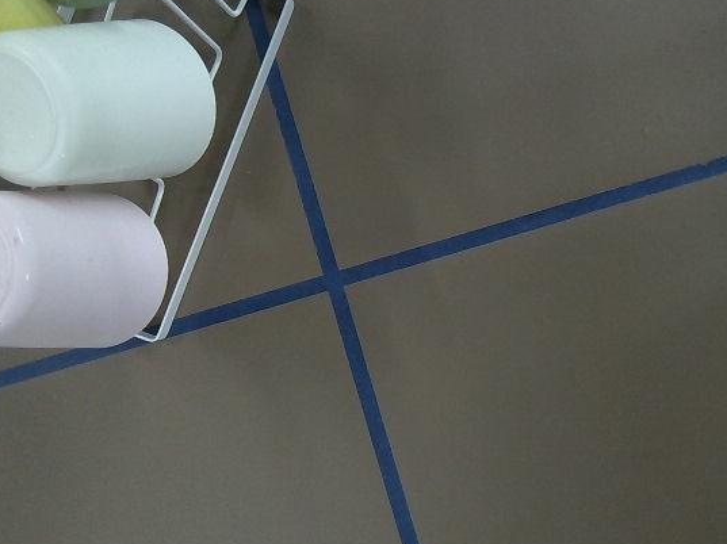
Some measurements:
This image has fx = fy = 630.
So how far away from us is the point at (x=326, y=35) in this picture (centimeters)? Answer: I'd say 38.6 cm.
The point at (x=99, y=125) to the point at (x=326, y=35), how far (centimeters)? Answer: ~18.6 cm
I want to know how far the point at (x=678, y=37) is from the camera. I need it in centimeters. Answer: Looks like 37.3 cm.
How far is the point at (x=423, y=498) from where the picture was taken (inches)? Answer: The camera is 15.0 in from the point at (x=423, y=498).
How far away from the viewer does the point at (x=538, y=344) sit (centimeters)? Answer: Somewhere near 37.8 cm.
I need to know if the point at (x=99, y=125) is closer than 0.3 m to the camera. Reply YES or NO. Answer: YES.
